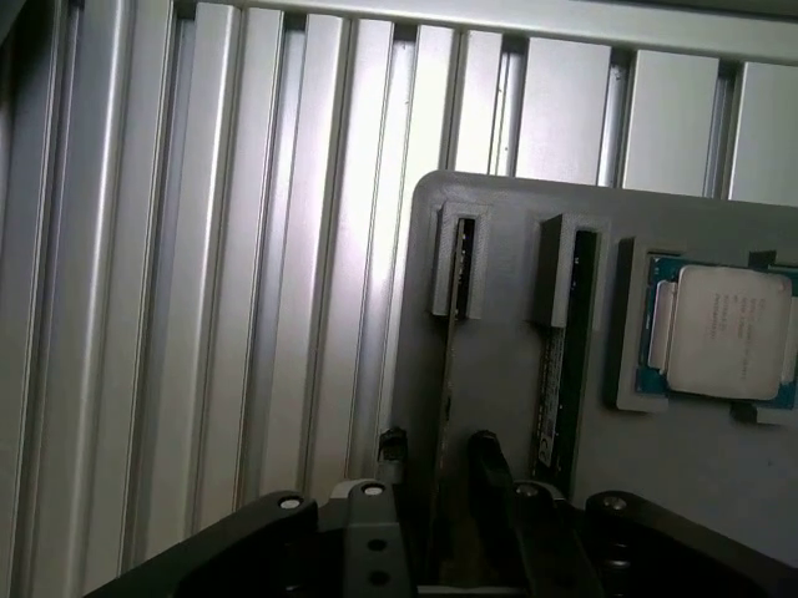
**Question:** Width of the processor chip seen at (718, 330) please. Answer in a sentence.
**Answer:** To grasp the processor chip seen at (718, 330), the gripper must open about 3.9 cm.

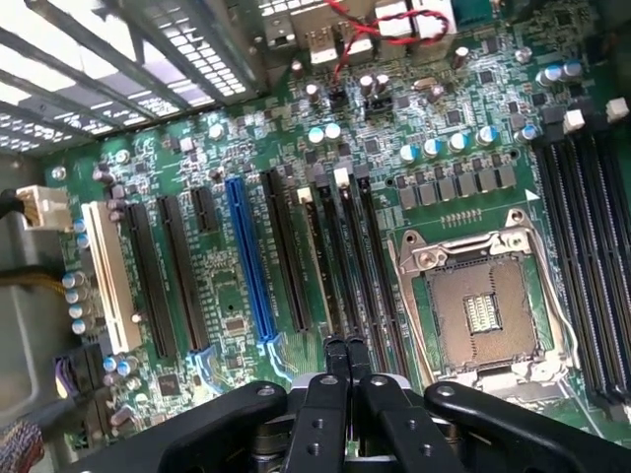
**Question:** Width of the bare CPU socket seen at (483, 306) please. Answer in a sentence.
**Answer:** To grasp the bare CPU socket seen at (483, 306), the gripper must open about 4.7 cm.

